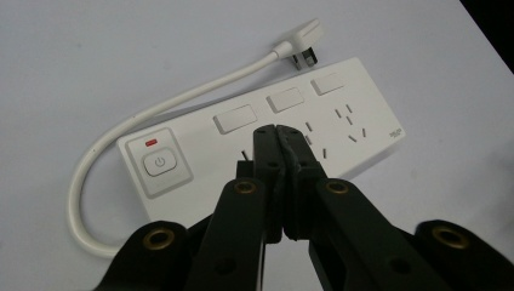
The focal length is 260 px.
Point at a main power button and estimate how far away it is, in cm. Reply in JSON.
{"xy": [159, 160], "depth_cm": 16.0}
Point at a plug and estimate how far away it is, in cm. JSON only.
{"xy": [297, 41], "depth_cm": 21.7}
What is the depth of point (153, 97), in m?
0.200
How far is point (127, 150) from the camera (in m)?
0.158
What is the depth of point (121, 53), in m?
0.203
